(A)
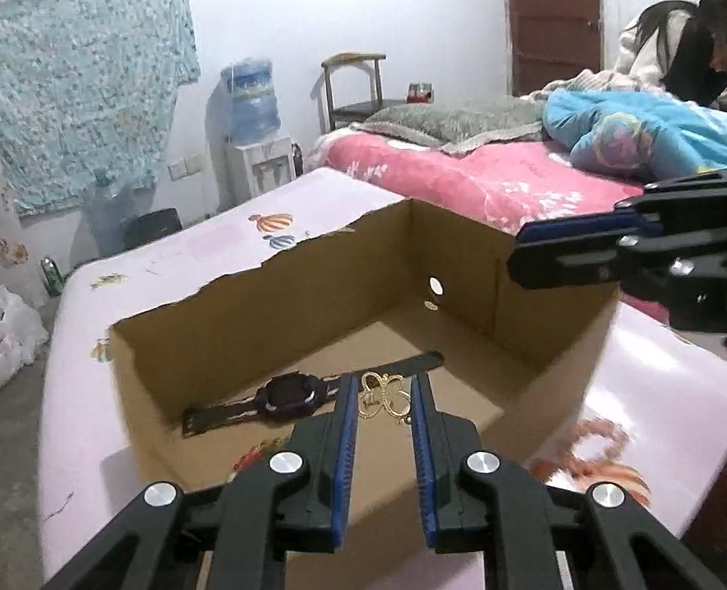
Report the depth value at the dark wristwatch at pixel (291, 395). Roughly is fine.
about 13 in
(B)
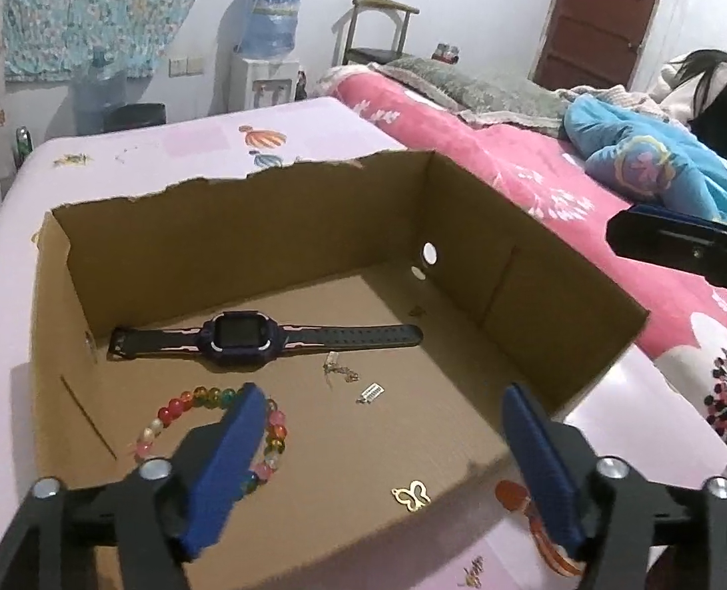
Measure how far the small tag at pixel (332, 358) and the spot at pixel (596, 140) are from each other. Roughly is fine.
about 28 in
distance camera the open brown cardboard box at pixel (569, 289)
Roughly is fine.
about 10 in
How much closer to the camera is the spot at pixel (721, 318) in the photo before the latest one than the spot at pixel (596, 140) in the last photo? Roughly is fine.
24 in
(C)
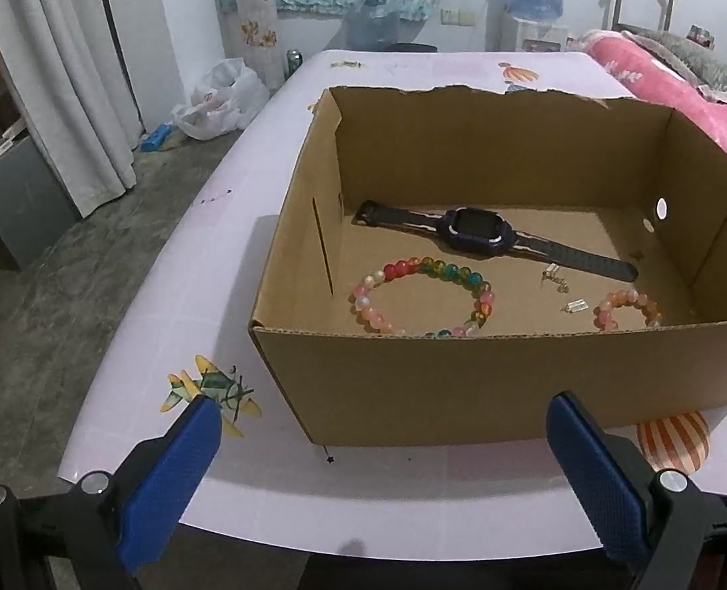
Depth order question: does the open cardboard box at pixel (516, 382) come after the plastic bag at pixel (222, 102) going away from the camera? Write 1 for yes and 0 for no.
0
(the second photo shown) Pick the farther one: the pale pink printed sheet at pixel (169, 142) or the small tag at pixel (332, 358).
the pale pink printed sheet
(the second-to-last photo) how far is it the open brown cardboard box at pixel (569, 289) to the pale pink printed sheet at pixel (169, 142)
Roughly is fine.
about 22 in
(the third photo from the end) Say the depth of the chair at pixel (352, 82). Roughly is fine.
about 84 in
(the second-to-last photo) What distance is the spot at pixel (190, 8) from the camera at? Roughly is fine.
about 55 in
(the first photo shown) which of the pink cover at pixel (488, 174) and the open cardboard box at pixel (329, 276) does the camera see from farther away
the pink cover
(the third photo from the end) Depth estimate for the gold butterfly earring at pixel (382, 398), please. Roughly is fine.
about 13 in
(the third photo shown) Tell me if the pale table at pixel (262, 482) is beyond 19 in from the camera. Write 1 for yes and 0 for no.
0
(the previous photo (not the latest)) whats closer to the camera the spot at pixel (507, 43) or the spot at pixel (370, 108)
the spot at pixel (370, 108)
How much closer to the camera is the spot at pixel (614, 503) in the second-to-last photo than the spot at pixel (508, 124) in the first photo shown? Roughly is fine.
32 in
